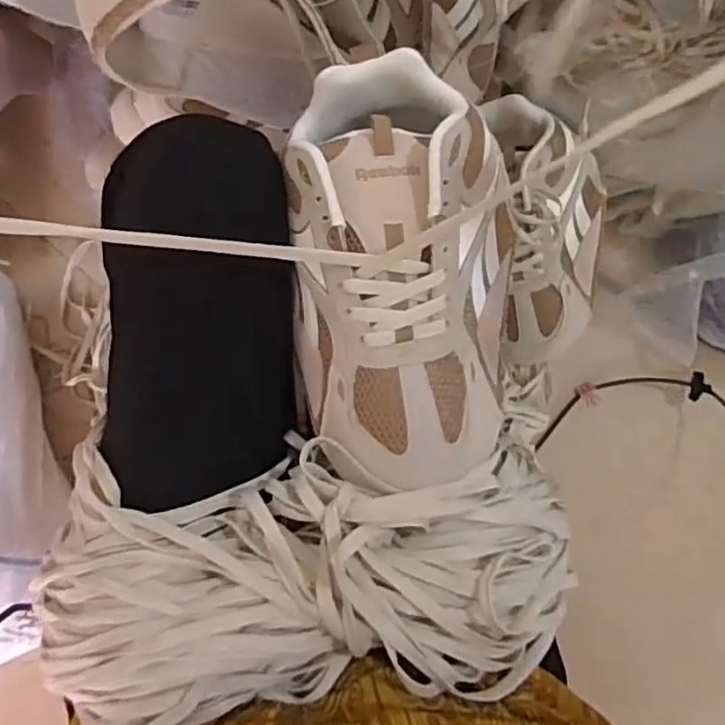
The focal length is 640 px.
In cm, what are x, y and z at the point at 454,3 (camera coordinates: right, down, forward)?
(7.5, -29.7, 50.0)

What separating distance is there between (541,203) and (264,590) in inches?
16.66

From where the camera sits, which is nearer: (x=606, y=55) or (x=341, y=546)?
(x=341, y=546)

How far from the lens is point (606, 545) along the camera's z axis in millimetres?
947

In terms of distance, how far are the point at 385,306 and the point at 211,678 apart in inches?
8.56

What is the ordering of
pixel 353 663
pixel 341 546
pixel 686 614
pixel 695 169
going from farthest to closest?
pixel 686 614 > pixel 695 169 > pixel 353 663 > pixel 341 546

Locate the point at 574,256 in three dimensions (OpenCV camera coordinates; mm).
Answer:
(207, -108, 635)

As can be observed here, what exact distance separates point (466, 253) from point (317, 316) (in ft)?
0.312

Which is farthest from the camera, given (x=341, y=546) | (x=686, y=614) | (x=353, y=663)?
(x=686, y=614)

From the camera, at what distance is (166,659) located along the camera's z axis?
0.346 meters

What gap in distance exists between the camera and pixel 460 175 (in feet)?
1.184

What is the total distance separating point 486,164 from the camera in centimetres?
38.8

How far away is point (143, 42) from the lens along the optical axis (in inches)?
17.15

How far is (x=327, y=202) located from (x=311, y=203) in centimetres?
1.2

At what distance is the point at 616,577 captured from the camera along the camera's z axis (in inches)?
37.64

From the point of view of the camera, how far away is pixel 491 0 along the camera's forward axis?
1.640 feet

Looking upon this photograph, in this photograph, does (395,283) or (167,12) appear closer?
(395,283)

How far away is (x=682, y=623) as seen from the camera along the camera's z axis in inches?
36.24

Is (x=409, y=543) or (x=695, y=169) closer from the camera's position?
(x=409, y=543)

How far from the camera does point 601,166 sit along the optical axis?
65.0 cm

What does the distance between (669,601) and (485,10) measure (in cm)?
79.3

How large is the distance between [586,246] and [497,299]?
0.279 m

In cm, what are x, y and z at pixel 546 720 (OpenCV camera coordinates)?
(10.1, 19.5, 39.3)
